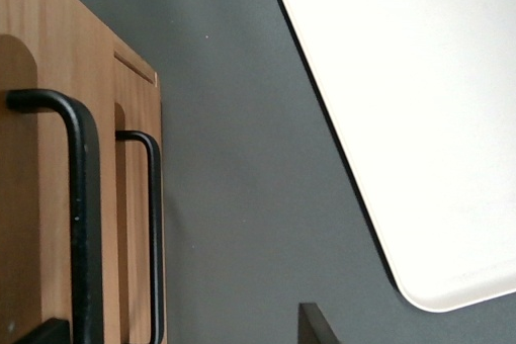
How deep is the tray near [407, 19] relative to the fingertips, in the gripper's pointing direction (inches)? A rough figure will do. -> 9 in
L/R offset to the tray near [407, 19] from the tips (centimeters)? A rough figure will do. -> right: 20 cm
